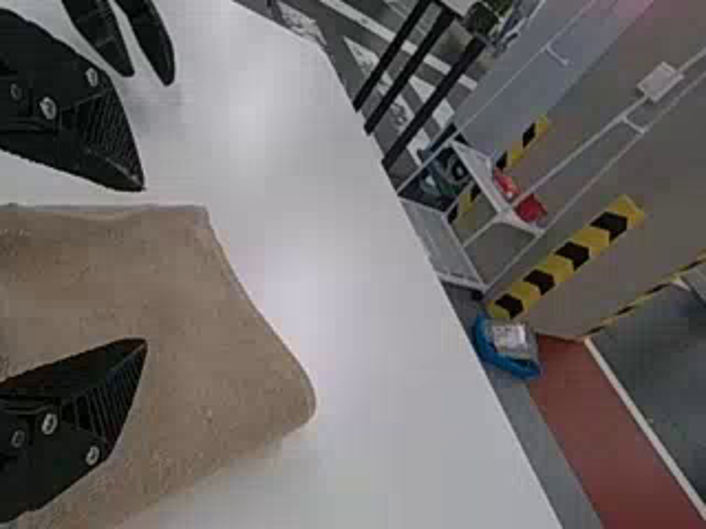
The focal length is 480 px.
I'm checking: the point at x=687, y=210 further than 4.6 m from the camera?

no

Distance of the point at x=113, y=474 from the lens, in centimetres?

approximately 24.0 cm

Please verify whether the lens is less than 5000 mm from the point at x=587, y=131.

yes

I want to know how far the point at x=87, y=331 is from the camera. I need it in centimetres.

approximately 27.6 cm

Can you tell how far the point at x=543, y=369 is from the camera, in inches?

approximately 96.3 in

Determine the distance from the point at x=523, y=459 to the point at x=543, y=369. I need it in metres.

approximately 2.150 m

